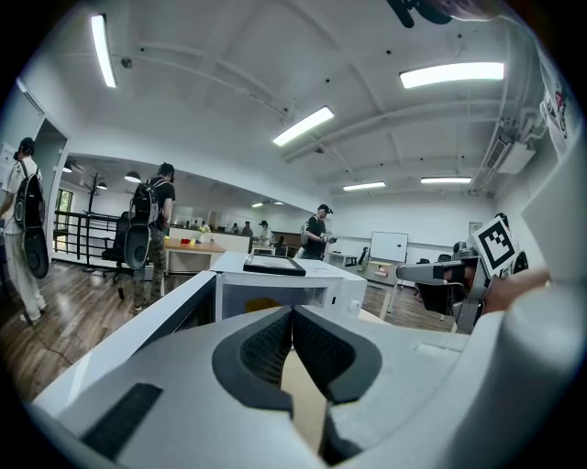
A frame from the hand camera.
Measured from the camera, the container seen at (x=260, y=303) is 49 cm away.
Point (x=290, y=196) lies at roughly 418 cm from the camera.
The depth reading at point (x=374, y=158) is 307 cm.
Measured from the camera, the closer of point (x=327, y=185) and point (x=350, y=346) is point (x=350, y=346).
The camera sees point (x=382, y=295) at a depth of 294 cm.
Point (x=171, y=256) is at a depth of 229 cm.
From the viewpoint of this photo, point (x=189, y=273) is 256 cm away.
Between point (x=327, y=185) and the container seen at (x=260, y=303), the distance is 505 cm.
